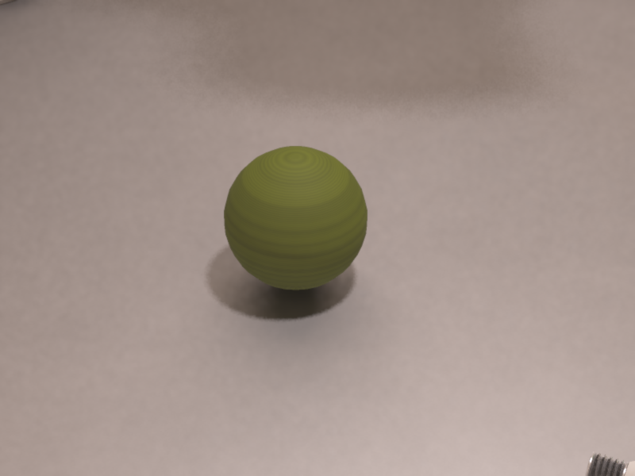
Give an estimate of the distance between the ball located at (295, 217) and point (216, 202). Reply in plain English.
approx 0.096 m
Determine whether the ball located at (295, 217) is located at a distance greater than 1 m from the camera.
nope
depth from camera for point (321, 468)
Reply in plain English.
Maybe 0.433 m.
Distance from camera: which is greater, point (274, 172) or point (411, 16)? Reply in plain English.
Point (411, 16) sits farther back.
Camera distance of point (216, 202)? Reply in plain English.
0.563 m, roughly.
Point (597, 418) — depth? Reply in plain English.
About 0.453 m.
